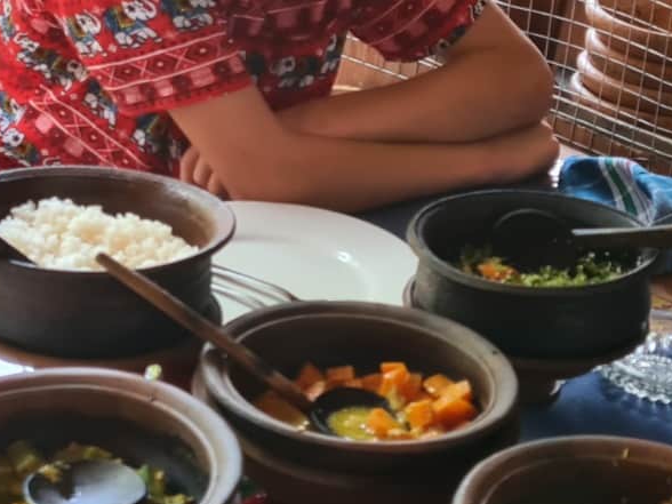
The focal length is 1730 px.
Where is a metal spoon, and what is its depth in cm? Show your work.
Pixel: (242, 351)
Edges: (96, 260), (380, 406)
Apparent size = sqrt((380 - 96)^2 + (406 - 260)^2) = 319 px
Actual size: about 20.5 cm
Distance from the camera = focal length * actual size / apparent size = 1730 * 20.5 / 319 = 111.2 cm
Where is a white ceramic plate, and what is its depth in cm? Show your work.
Pixel: (314, 255)
Edges: (228, 244), (415, 269)
Apparent size = sqrt((415 - 228)^2 + (269 - 244)^2) = 189 px
Actual size: about 15.4 cm
Distance from the camera = focal length * actual size / apparent size = 1730 * 15.4 / 189 = 141.0 cm
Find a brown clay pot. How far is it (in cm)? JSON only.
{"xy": [55, 420], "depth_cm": 105.0}
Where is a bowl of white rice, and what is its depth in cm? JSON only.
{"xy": [71, 249], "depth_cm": 123.4}
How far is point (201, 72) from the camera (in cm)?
147.0
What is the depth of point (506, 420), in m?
1.053
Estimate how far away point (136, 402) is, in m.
1.039
